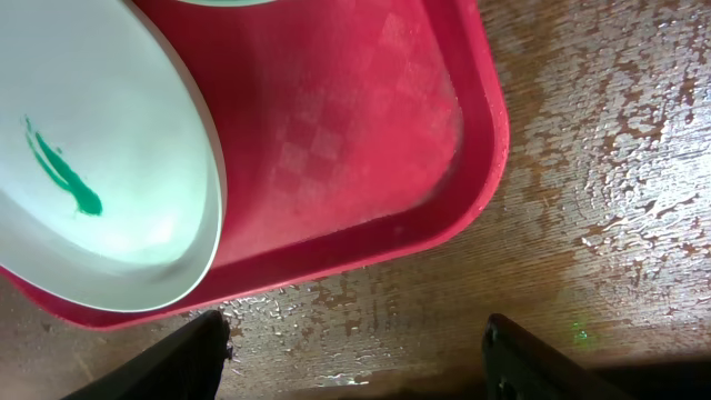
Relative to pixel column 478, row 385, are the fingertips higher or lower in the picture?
In the picture, the fingertips appear higher than pixel column 478, row 385.

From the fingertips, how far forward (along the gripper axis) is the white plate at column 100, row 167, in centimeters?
Around 10.4 cm forward.

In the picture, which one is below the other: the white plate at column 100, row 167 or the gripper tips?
The gripper tips appear below the white plate at column 100, row 167 in the picture.

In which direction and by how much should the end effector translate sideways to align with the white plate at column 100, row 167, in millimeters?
132 mm to the left, roughly.

